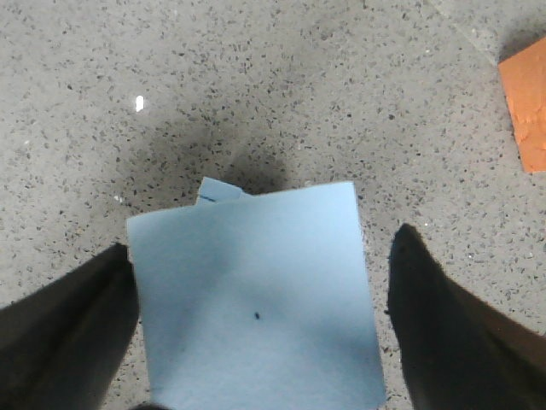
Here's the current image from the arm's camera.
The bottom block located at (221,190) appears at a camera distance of 16.7 cm.
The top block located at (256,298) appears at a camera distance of 10.6 cm.
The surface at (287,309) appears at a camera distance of 10.6 cm.
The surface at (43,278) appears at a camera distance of 21.9 cm.
